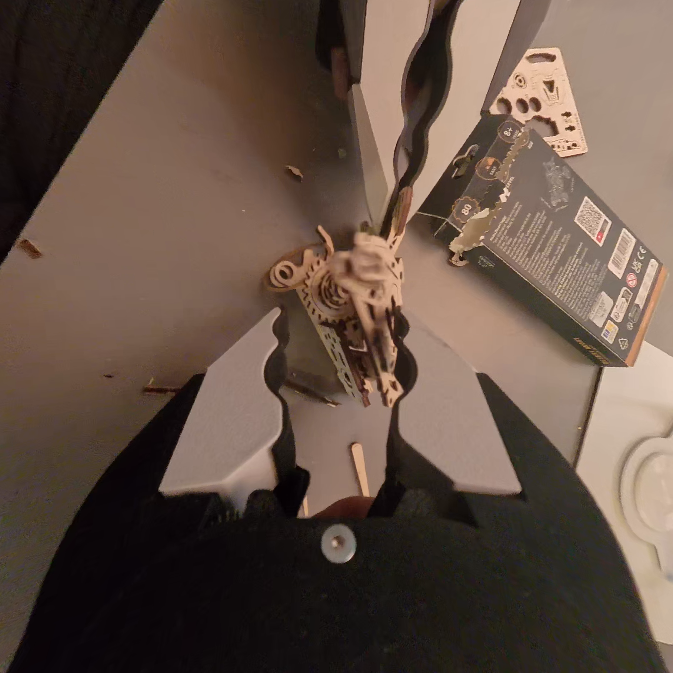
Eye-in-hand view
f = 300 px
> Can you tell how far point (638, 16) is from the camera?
approximately 10.9 in
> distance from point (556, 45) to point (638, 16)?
approximately 4.5 in
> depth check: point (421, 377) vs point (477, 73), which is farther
point (477, 73)
